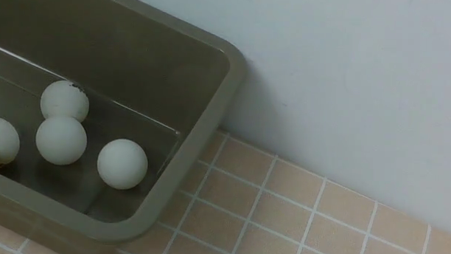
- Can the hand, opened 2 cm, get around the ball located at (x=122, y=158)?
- no
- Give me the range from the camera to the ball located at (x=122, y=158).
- 52.4 cm or so.
